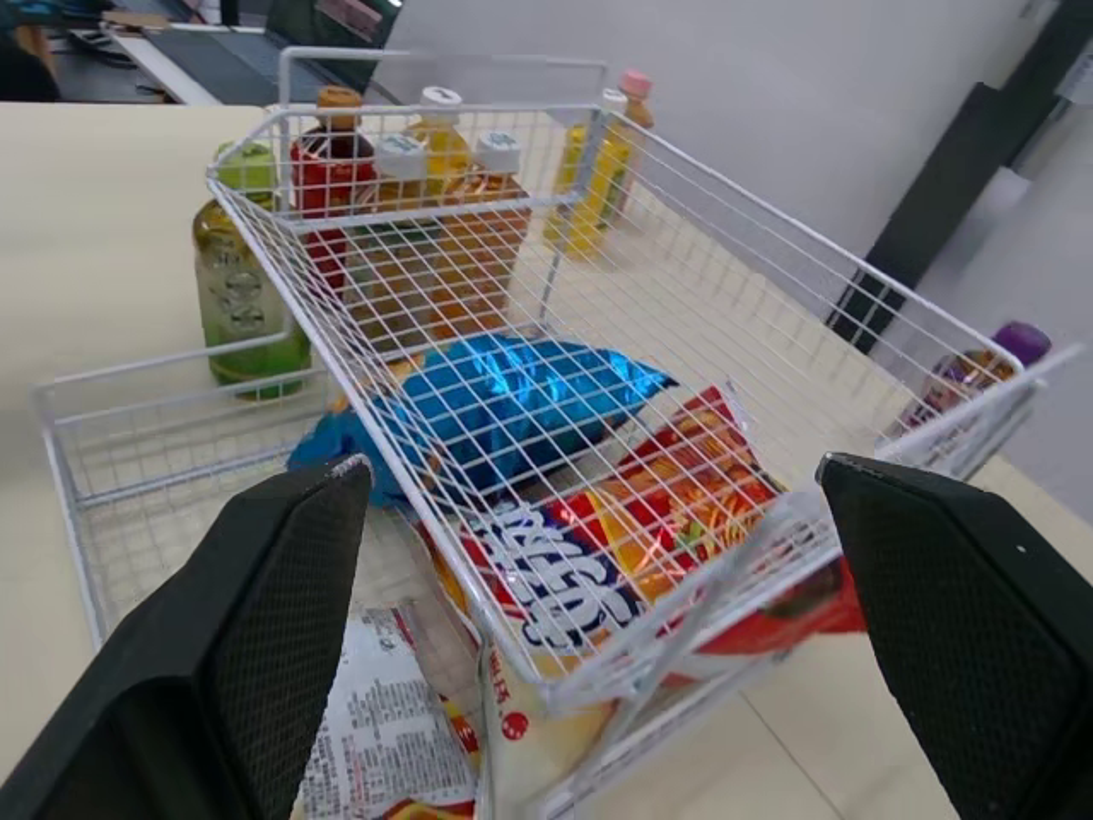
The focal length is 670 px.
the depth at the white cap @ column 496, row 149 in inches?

Depth: 16.1 inches.

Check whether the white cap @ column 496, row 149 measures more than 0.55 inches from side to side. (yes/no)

Yes.

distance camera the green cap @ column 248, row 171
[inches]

Looks like 11.4 inches.

